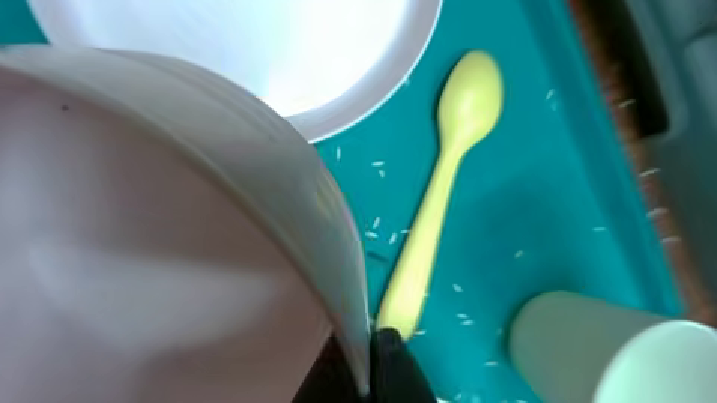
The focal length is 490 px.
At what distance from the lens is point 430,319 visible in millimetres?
269

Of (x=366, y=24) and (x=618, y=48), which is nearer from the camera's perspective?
(x=366, y=24)

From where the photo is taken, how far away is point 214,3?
0.731ft

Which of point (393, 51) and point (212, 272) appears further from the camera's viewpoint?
point (393, 51)

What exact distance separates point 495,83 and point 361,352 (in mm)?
210

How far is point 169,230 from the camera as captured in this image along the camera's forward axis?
0.127 m

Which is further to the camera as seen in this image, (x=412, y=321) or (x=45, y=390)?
(x=412, y=321)

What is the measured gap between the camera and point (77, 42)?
7.96 inches

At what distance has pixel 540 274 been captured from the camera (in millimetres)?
281

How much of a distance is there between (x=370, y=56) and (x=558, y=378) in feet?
0.578

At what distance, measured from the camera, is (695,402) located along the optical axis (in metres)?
0.215

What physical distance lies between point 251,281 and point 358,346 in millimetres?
58

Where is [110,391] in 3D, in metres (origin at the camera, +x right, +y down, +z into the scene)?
(-0.067, 0.051, 0.135)

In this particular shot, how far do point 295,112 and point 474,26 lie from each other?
0.107 meters

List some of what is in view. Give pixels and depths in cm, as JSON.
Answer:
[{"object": "white bowl", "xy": [110, 250], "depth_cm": 13.2}]

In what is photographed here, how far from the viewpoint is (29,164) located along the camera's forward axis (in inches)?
4.56

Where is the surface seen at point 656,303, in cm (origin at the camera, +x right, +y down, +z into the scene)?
(18.0, 6.1, 29.3)

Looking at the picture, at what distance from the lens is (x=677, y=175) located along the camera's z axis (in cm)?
27.8
